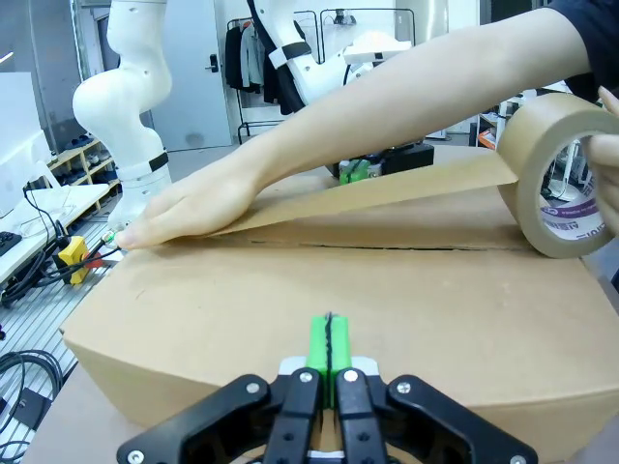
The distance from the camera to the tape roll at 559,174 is 2.38 meters.
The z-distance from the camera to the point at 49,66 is 2.21 meters.
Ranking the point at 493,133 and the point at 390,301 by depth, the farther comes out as the point at 493,133.
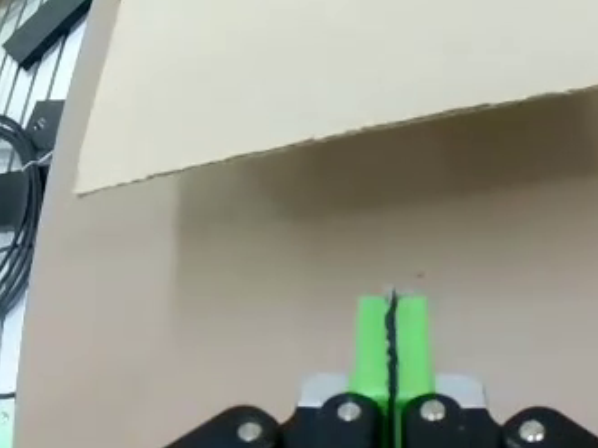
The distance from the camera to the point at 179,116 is 0.25 meters.
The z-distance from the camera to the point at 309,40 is 0.25 meters.
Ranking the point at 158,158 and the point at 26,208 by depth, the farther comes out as the point at 26,208.
